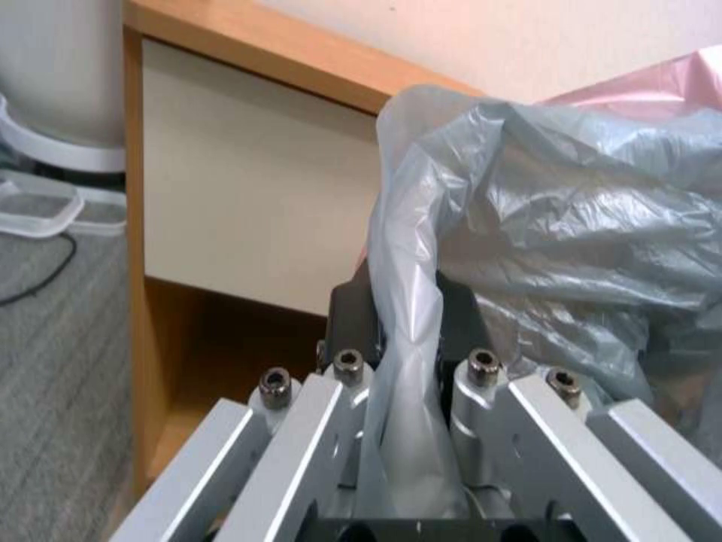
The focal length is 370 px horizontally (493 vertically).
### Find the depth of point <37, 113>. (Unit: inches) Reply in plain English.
Along the camera's viewing axis, point <37, 113> is 30.3 inches out.

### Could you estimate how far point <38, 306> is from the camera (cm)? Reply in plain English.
Point <38, 306> lies at roughly 60.9 centimetres from the camera.

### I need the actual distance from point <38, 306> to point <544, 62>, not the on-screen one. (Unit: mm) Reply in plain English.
A string stretched from point <38, 306> to point <544, 62> would measure 906 millimetres.

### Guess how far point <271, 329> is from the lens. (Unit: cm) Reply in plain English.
Point <271, 329> appears at a camera distance of 63.2 centimetres.

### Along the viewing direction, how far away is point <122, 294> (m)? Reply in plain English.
From where the picture was taken, point <122, 294> is about 0.685 metres away.

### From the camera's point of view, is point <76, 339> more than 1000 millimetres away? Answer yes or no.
No.

